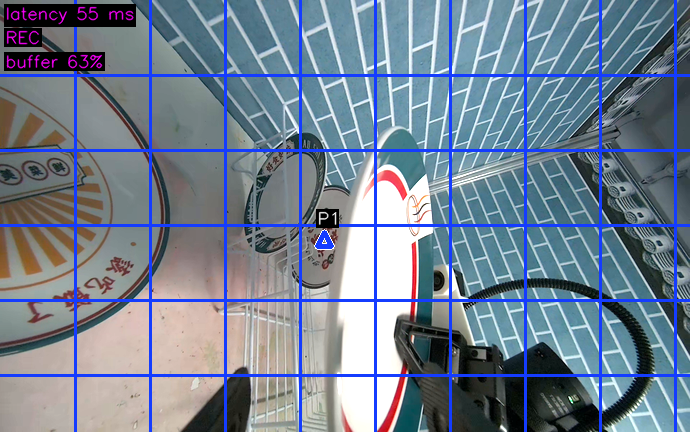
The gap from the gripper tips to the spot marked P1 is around 407mm.
